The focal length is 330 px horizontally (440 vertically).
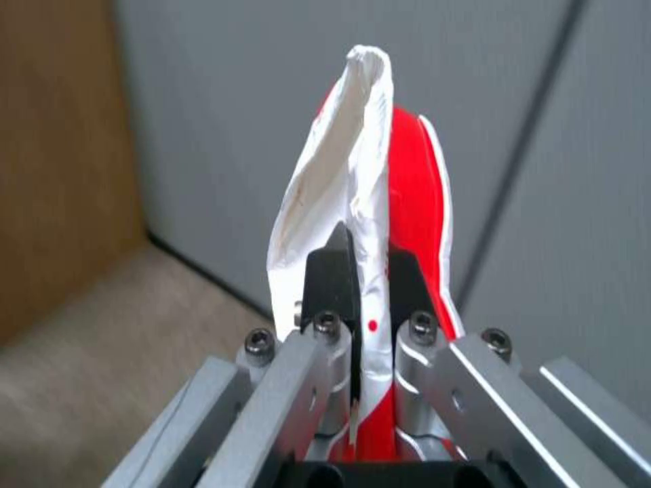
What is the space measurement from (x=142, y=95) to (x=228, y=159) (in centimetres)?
15.3

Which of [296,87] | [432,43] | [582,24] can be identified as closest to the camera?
[582,24]

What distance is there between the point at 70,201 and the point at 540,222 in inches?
24.16

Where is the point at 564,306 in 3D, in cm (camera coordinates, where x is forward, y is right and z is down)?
(28.4, 20.9, 4.2)

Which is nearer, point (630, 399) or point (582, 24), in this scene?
point (582, 24)

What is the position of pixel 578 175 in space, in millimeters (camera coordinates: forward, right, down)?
(240, 186, -37)

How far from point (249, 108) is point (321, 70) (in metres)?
0.10

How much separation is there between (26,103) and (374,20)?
44.3 cm

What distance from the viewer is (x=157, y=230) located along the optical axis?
0.58 metres

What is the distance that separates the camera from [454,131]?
0.890ft

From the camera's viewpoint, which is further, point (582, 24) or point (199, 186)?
point (199, 186)

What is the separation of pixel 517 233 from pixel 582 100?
0.09 m

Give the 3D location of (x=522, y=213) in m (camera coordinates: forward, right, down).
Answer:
(0.271, 0.163, -0.018)

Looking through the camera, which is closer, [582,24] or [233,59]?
[582,24]

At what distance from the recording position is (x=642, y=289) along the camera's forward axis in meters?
0.25

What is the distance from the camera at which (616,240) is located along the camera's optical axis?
0.801 ft

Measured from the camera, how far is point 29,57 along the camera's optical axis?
0.40 m

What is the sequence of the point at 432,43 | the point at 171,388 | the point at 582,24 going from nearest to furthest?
the point at 582,24 → the point at 432,43 → the point at 171,388

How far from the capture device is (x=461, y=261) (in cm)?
31.8

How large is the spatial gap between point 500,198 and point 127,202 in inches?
23.22

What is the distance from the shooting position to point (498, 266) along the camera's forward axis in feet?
0.98

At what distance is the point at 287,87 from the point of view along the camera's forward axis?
1.093ft

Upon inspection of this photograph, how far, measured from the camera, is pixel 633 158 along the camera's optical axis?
0.723 ft
